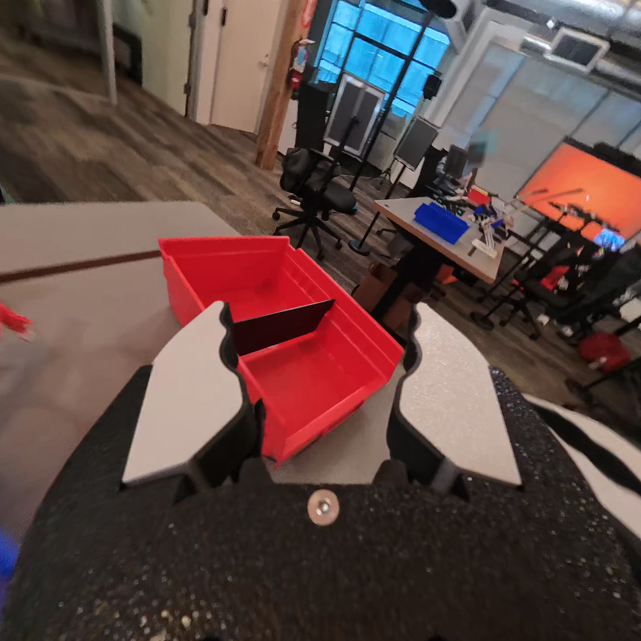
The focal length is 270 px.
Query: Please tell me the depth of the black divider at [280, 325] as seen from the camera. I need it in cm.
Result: Approx. 37.6 centimetres
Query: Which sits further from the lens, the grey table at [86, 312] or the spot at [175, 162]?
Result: The spot at [175, 162]
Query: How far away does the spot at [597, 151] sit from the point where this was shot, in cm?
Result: Approx. 382.2 centimetres
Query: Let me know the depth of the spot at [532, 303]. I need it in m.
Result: Approx. 3.567 metres
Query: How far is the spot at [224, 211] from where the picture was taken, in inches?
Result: Approx. 86.8 inches
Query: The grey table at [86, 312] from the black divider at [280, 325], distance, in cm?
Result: Approx. 24.3 centimetres
